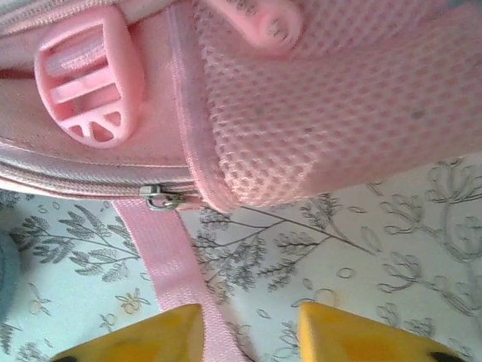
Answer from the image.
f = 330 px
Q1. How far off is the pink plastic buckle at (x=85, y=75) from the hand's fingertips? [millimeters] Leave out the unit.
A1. 88

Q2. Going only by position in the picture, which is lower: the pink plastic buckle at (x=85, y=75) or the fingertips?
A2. the fingertips

